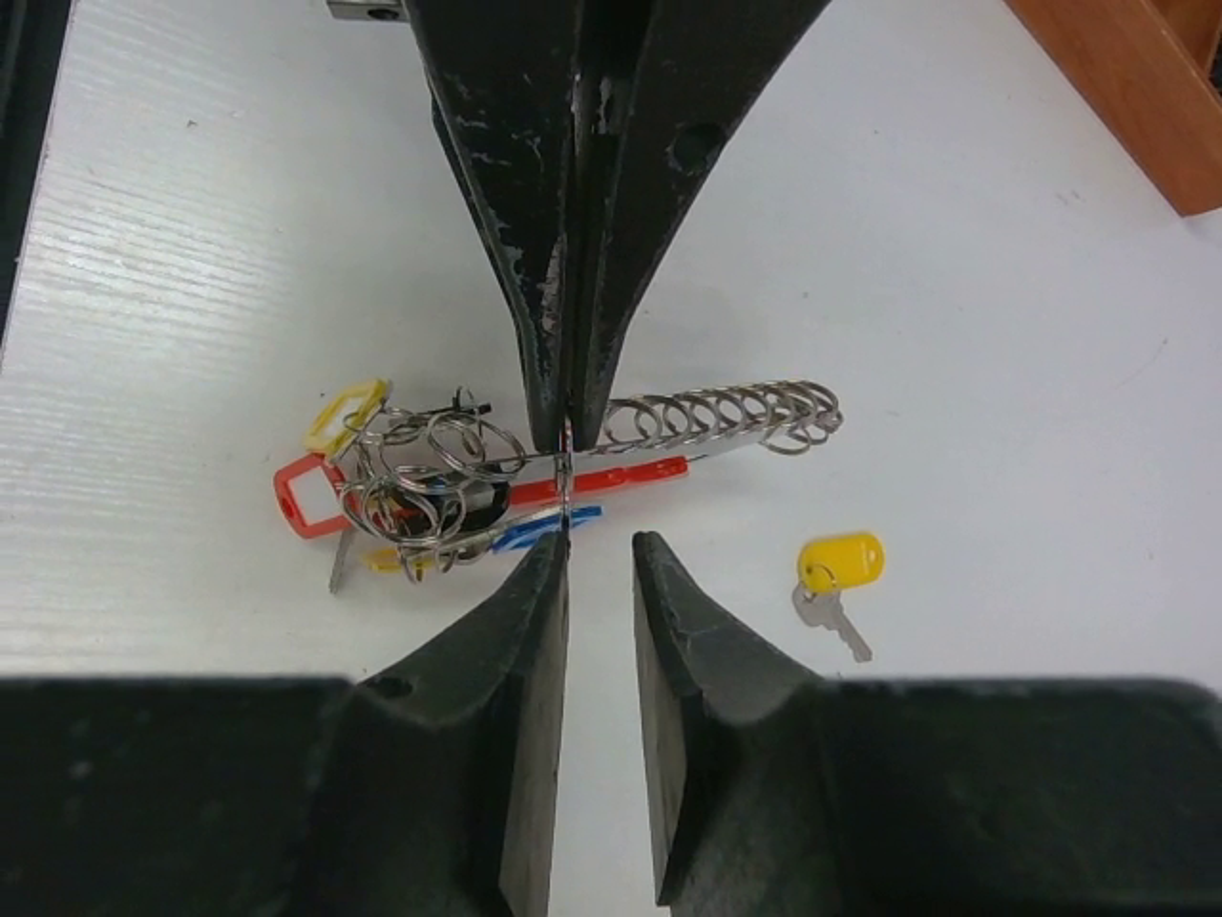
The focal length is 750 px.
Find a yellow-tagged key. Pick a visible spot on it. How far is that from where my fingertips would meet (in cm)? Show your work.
Where the fingertips would meet: pixel (601, 545), depth ≈ 14.9 cm
Yellow-tagged key: pixel (842, 562), depth ≈ 31.8 cm
Ahead = object depth - fingertip depth = 31.8 - 14.9 = 16.9 cm
Right of the fingertips ≈ 10.1 cm
Down from the fingertips ≈ 2.7 cm
Distance = sqrt(ahead^2 + right^2 + down^2) = sqrt(16.9^2 + 10.1^2 + 2.7^2) = 19.9 cm
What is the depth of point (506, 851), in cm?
6.5
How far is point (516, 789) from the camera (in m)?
0.064
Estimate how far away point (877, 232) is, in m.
0.343
